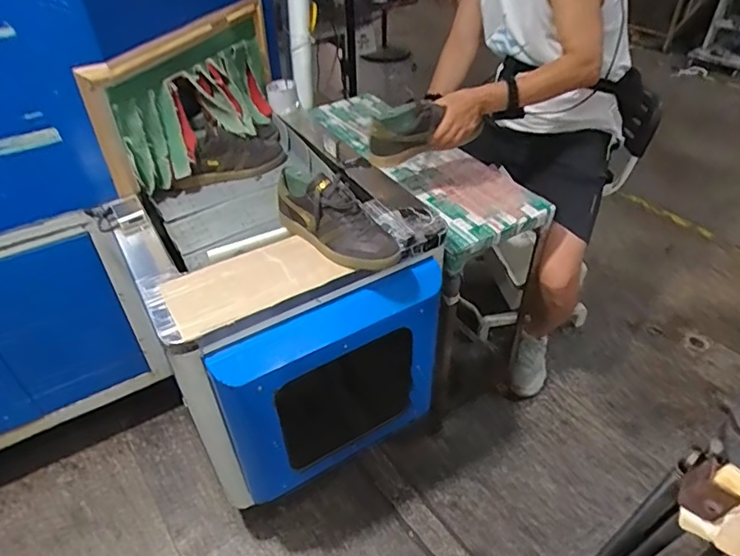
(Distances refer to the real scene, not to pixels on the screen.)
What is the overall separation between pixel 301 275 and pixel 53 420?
3.102 ft

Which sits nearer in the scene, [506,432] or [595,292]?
[506,432]

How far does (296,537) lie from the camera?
56.36 inches

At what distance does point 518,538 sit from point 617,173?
3.510ft

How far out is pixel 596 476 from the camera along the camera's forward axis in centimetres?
154.0

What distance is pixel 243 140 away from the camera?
1.387m

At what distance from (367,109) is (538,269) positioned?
0.837 m

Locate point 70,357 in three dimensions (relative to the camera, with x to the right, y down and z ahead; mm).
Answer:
(-802, 212, 1419)

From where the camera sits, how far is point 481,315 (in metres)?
1.965

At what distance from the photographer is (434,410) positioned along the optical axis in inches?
66.92

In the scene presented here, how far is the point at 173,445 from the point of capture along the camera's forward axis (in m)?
1.711

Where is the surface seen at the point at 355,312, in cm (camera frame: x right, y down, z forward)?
(-2.8, 6.9, 105.0)

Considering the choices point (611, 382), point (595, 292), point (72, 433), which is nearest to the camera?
point (72, 433)

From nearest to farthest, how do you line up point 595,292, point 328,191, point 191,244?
point 328,191
point 191,244
point 595,292

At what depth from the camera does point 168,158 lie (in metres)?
1.273

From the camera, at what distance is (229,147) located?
4.452ft

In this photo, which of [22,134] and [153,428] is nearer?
[22,134]

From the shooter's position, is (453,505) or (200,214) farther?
(453,505)

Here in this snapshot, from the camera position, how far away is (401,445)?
1.644 meters

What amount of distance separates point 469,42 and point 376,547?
142.4 centimetres

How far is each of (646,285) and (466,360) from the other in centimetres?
94.8

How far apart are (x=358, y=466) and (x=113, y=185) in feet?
3.387

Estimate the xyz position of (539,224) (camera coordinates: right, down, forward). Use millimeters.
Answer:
(419, -131, 1308)
